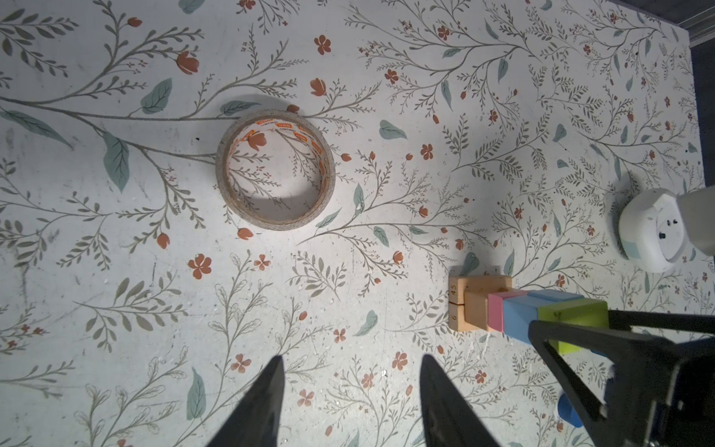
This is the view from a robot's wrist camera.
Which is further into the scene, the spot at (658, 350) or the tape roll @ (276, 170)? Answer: the tape roll @ (276, 170)
